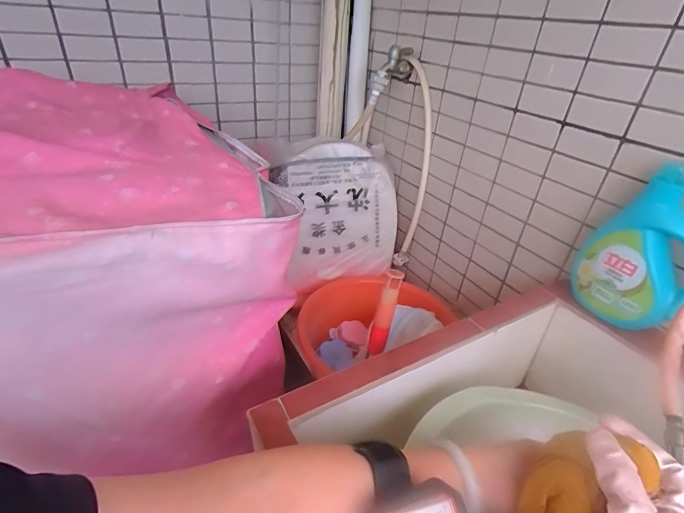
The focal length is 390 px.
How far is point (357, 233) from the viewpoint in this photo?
3.312ft

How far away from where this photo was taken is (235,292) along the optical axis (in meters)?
0.515

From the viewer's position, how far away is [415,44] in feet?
2.828

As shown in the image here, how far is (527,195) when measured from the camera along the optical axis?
73.1cm

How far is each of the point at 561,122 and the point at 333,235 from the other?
54.8cm

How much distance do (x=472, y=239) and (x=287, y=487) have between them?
2.335 ft

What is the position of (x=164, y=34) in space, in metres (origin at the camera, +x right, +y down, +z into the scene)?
(-0.381, -0.476, 0.829)

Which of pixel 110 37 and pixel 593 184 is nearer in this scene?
pixel 593 184

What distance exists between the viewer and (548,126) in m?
0.665

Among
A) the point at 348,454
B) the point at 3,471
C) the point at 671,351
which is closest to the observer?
the point at 3,471

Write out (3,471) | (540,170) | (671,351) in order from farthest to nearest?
(540,170), (671,351), (3,471)

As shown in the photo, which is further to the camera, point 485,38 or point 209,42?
point 209,42

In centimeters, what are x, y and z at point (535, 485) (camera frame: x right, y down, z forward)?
(16.7, 19.9, 33.4)

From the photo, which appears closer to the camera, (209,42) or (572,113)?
(572,113)

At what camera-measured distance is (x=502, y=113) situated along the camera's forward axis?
734mm

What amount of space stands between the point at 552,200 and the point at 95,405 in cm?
77.1

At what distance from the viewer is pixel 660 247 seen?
1.732ft

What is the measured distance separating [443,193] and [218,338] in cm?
61.5

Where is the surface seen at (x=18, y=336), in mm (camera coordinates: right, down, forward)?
(-334, 82, 399)

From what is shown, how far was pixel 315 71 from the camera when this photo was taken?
1.030 m

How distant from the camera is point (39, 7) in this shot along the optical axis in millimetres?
712

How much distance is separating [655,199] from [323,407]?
1.661 feet

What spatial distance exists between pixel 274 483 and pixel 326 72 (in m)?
0.988
